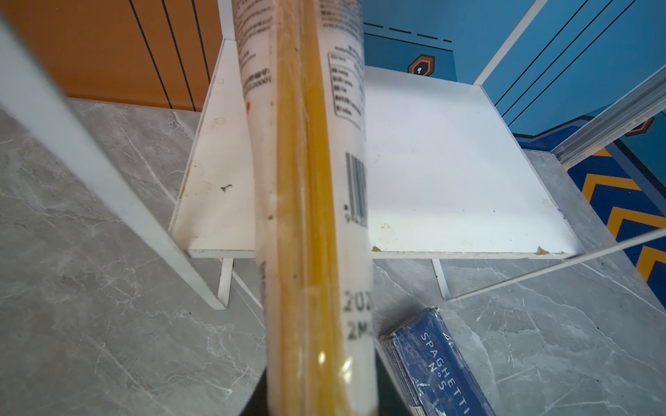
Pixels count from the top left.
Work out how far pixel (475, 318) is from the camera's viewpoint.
31 centimeters
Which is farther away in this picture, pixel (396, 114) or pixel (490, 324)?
pixel (490, 324)
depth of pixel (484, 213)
18 centimeters
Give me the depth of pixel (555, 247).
18 centimeters
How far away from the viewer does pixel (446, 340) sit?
25 centimeters
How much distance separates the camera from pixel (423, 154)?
20 centimeters
